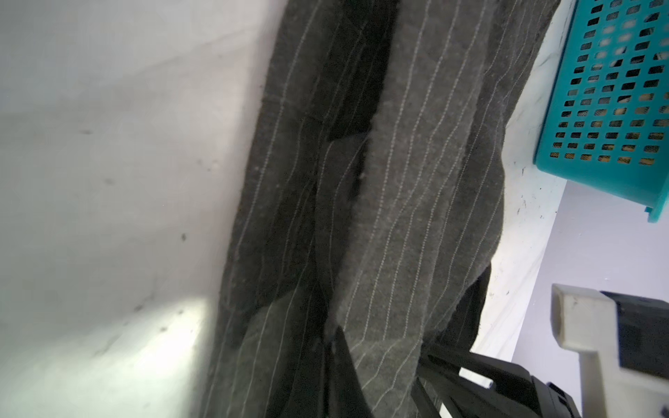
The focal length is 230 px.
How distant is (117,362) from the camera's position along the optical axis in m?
0.081

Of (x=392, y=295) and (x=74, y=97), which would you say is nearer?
(x=74, y=97)

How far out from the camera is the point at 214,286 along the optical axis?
9.5 cm

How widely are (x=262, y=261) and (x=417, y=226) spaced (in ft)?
0.229

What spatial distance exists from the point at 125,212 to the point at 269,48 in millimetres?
69

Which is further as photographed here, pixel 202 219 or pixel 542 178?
pixel 542 178

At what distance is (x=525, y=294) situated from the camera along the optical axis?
18.56 inches

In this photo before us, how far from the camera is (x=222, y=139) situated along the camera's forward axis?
0.270 ft

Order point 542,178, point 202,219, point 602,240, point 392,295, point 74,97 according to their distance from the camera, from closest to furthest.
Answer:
point 74,97
point 202,219
point 392,295
point 542,178
point 602,240

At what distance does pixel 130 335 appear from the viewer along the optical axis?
81 millimetres

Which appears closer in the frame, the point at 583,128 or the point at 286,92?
the point at 286,92

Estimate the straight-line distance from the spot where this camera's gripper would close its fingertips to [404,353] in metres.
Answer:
0.057

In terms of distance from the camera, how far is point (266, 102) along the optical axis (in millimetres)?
85

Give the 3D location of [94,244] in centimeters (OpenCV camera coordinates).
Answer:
(-7.0, 1.0, 7.0)

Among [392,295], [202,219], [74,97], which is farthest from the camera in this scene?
[392,295]

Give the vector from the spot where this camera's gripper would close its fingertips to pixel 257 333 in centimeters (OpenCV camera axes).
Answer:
(-3.1, 0.2, 1.1)

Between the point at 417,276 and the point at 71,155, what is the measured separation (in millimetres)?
130

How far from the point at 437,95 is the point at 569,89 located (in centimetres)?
30.4

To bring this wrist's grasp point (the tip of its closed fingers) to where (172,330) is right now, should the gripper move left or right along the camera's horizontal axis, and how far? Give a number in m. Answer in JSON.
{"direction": "left", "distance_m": 0.059}

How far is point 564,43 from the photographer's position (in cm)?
26.6

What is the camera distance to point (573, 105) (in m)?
0.260

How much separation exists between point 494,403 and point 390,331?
0.094m

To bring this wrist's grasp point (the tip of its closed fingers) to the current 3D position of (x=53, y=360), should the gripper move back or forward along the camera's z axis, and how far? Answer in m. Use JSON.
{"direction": "back", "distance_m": 0.023}

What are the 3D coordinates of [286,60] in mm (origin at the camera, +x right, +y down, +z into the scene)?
(-15, -49, 84)

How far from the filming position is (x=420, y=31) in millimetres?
74

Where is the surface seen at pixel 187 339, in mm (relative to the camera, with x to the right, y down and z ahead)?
(-57, 49, 93)
